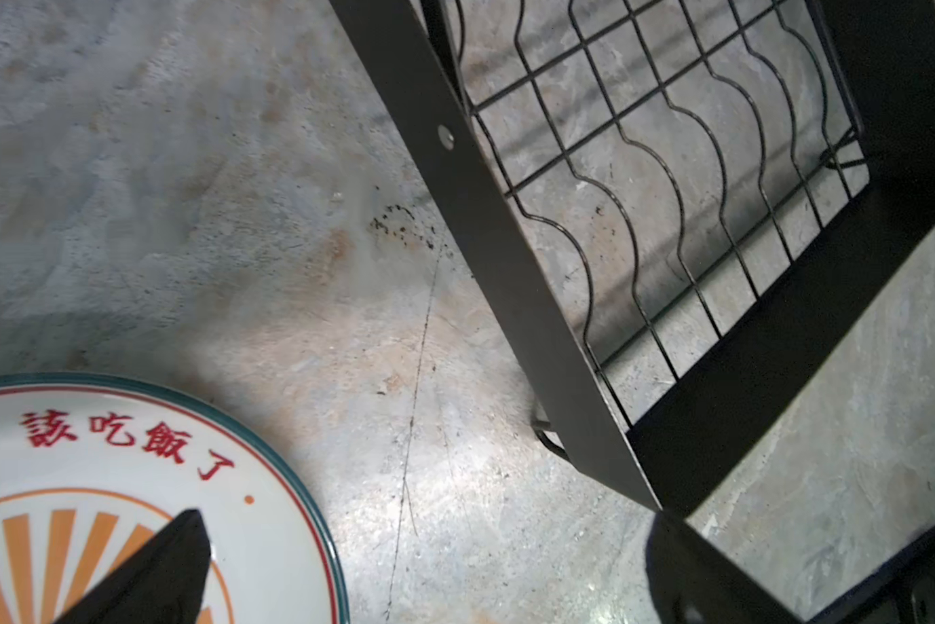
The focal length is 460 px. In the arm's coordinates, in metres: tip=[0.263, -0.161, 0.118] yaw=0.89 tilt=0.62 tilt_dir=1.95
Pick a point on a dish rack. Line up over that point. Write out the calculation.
Dish rack: pixel (650, 41)
Where the gripper would land: (344, 409)
Gap right in the picture ≈ 0.160 m
Gap up in the picture ≈ 0.174 m
Picture right, in the arm's axes = (cos(yaw), sin(yaw)) = (cos(0.89), sin(0.89)) = (0.629, 0.777)
Picture up, in the arm's axes = (-sin(yaw), cos(yaw)) = (-0.777, 0.629)
Move = gap right × picture right + gap up × picture up = 0.160 × (0.629, 0.777) + 0.174 × (-0.777, 0.629) = (-0.035, 0.234) m
Goal = tip + move = (0.263, -0.161) + (-0.035, 0.234) = (0.228, 0.073) m
Distance to move = √((-0.035)² + 0.234²) = 0.237 m
Lined up already (within 0.02 m)? 0.237 ≥ 0.02, so no
